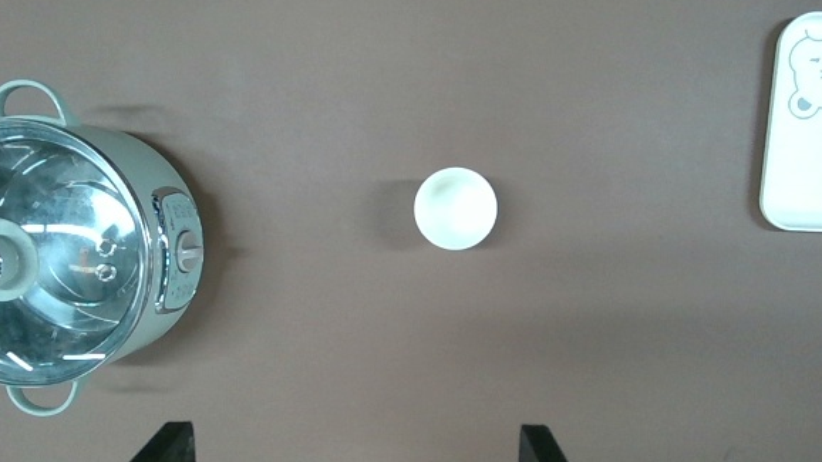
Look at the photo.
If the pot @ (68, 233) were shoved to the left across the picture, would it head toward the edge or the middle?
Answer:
The edge
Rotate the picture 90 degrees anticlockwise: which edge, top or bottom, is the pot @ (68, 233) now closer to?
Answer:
Bottom
